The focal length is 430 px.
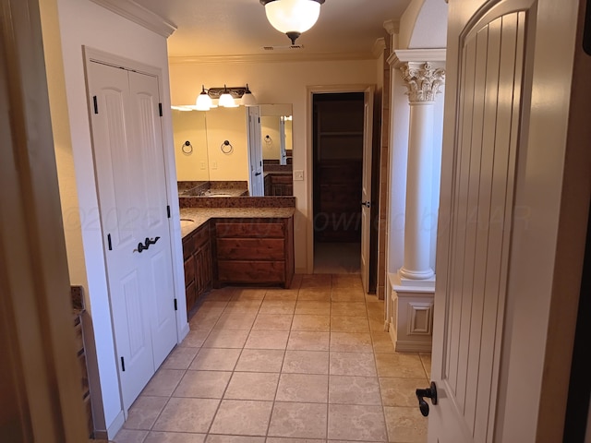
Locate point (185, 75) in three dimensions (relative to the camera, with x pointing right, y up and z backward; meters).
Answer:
(-1.21, 1.60, -4.66)

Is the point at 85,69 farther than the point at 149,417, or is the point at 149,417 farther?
the point at 149,417

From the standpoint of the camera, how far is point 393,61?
10.6ft

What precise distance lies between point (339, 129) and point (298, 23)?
416cm

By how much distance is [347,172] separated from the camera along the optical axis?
20.1 ft

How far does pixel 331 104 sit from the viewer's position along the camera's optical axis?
627cm

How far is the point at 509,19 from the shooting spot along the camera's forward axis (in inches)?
29.5

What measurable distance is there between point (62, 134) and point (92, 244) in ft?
1.84

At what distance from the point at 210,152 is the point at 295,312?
2.11 meters

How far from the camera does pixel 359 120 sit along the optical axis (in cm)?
631

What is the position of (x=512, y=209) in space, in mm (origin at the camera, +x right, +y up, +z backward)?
(373, 20, -730)

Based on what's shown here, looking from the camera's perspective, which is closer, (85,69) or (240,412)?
(85,69)

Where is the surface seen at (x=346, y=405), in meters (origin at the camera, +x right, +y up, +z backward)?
(0.31, -1.12, -2.59)

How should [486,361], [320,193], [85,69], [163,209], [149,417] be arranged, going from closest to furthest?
[486,361] < [85,69] < [149,417] < [163,209] < [320,193]

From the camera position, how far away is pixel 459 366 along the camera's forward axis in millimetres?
1068

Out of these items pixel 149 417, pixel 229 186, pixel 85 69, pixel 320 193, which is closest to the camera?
pixel 85 69

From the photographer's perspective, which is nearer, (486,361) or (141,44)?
(486,361)

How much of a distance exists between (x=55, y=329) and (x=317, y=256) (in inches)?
206

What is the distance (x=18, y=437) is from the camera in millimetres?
497

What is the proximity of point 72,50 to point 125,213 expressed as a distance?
909 mm

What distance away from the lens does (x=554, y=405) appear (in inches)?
23.7

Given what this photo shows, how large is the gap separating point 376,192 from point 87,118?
2858 millimetres

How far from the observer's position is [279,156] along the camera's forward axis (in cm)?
485
